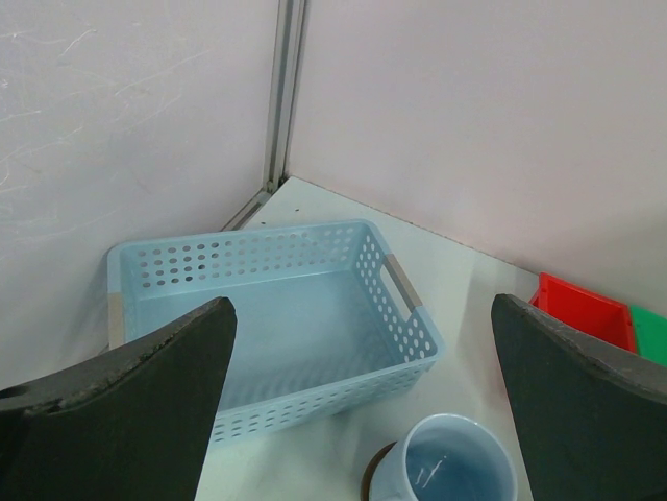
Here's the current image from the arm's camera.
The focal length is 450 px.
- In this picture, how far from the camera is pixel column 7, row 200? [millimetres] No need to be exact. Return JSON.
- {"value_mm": 343}
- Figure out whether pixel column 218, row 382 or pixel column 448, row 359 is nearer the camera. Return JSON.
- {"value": "pixel column 218, row 382"}
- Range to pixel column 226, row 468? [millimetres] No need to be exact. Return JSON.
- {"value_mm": 413}
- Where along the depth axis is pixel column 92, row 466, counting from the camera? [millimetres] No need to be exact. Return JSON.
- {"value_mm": 76}
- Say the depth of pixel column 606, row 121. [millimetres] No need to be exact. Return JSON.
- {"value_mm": 533}
